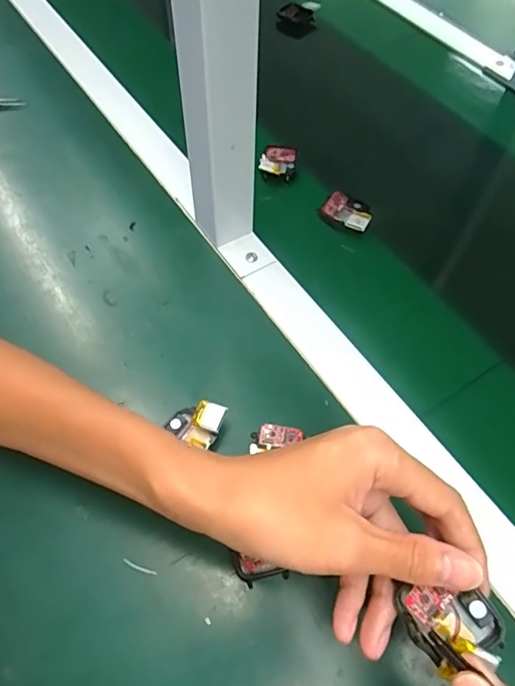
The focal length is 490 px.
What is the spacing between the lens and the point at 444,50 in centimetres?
63.6

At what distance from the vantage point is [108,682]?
27.6 centimetres

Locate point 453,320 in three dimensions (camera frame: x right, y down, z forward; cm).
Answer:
(19.1, -2.2, 47.3)

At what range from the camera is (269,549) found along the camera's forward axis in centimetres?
21.9

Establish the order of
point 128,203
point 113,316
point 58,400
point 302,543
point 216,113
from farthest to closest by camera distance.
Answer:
point 128,203 > point 113,316 > point 216,113 > point 58,400 > point 302,543

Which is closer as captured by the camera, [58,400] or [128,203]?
[58,400]

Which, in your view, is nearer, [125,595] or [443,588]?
[443,588]

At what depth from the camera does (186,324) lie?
0.398 metres

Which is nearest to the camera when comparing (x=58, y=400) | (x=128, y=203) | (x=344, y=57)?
(x=58, y=400)

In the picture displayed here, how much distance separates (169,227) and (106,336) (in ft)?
0.411

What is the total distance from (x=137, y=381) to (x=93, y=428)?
0.123 meters

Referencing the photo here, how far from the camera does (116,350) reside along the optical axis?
1.265ft

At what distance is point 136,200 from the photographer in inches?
18.19

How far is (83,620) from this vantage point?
292mm

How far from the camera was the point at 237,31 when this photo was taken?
302 millimetres

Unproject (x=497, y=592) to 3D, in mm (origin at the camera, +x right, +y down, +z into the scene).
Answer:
(150, 156, 304)

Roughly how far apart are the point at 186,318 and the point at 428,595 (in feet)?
0.858

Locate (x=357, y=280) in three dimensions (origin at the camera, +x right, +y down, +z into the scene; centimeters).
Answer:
(10.5, -6.6, 51.1)

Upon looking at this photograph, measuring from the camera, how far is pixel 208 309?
1.336 ft

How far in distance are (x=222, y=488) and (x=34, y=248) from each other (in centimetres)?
31.5

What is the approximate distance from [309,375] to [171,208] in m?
0.208

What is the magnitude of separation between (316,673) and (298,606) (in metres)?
0.035

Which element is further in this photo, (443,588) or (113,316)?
(113,316)
